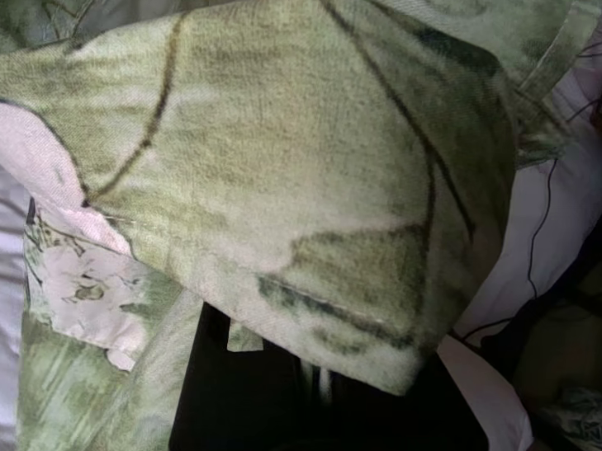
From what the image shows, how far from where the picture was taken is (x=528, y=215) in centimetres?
110.8

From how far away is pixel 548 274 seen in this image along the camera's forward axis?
3.880 feet

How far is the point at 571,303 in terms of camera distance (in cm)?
167.4

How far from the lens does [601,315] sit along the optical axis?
1.662m

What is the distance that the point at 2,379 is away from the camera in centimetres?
48.1

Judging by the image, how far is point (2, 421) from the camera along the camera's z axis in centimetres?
45.8

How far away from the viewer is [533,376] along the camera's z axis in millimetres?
1452

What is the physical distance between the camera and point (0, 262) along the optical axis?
0.563 meters

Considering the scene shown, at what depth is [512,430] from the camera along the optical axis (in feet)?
2.117
